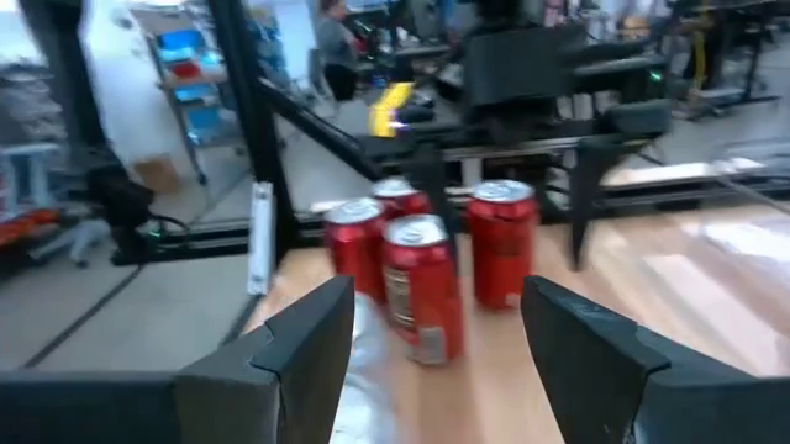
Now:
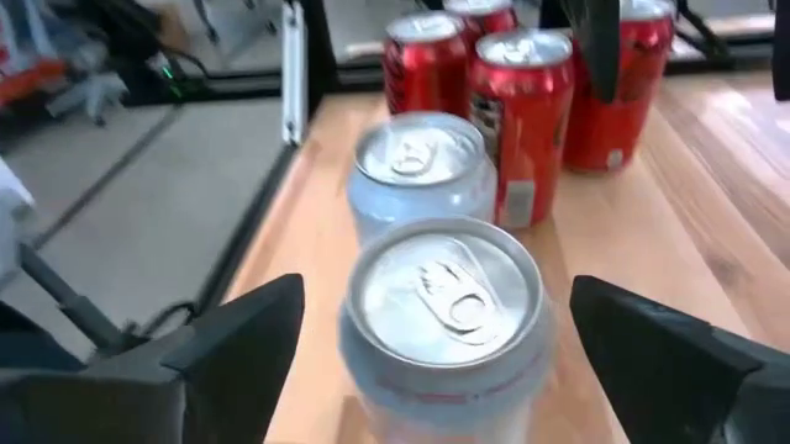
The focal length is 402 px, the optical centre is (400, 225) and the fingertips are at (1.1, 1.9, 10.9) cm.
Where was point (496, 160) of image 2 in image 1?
[410, 313]
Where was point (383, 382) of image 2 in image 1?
out of view
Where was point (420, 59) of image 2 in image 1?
[350, 235]
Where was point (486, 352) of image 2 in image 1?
out of view
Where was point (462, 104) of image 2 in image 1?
[386, 266]
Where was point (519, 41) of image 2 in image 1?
[415, 225]
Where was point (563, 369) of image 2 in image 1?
out of view
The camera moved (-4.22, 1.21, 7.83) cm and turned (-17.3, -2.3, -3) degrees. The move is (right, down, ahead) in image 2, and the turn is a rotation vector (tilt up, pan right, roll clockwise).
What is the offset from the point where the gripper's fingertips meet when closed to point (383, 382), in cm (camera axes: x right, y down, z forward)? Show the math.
Same point in image 1: out of view, so can't triangulate
Estimated depth: about 10.7 cm
Right of the camera = (x - centre x) * depth / focal length = (383 - 400) * 10.7 / 402 = -0.5 cm
Down from the camera = (y - centre y) * depth / focal length = (382 - 225) * 10.7 / 402 = 4.2 cm
From the fingertips = (right, down, depth) - fingertips = (-0.5, 4.2, 10.7) - (1.1, 1.9, 10.9) = (-1.6, 2.3, -0.2) cm
If I closed now, would that point be between the fingertips? no
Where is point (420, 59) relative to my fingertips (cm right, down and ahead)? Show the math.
Same point in image 1: (350, 235)
Lens distortion: small
Corrected for the turn = (350, 235) rotated by (17.3, 2.3, 3) degrees = (368, 109)
Disparity in x = 368 - 420 = -52 px
Pixels from centre = 368 - 400 = -32 px
Depth = (focal length * move right - pixels from centre * move ahead) / disparity = (402 * (-4.22) - (-32) * 7.83) / (-52) = (-1696.44 - (-250.56)) / (-52) = -1445.88 / (-52) = 27.8 cm
Right of the camera = (x - centre x) * depth / focal length = (420 - 400) * 27.8 / 402 = 1.4 cm
Down from the camera = (y - centre y) * depth / focal length = (59 - 225) * 27.8 / 402 = -11.5 cm
From the fingertips = (right, down, depth) - fingertips = (1.4, -11.5, 27.8) - (1.1, 1.9, 10.9) = (0.3, -13.4, 16.9) cm
If I closed now, would that point be between the fingertips? no
